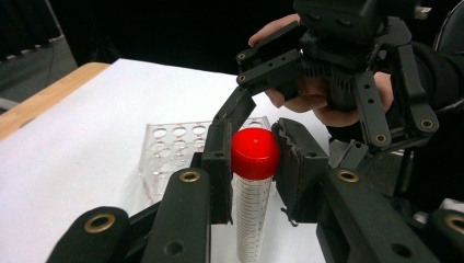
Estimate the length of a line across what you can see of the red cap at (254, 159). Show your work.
Real span ≈ 2.1 cm
Edges: (254, 127), (254, 179)
Span in pixels = 179 - 127 = 52 px
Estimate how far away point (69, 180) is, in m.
0.321
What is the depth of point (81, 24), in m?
1.257
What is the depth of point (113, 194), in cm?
30.6
